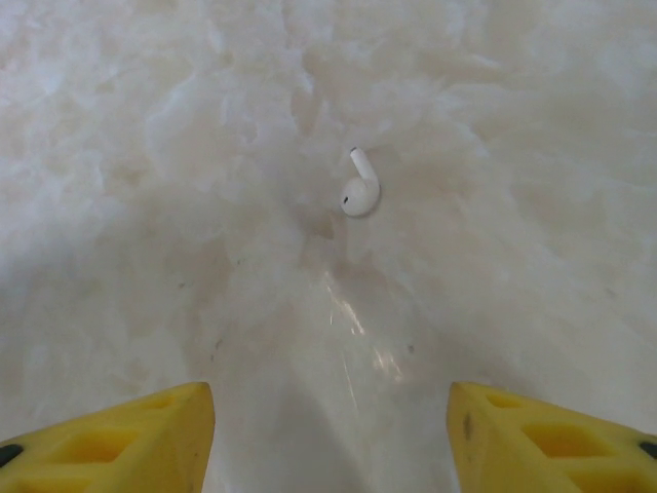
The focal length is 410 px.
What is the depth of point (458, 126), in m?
0.179
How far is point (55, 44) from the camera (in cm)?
26.7
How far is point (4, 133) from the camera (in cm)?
24.9
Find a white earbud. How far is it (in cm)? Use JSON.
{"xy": [361, 192], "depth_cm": 17.2}
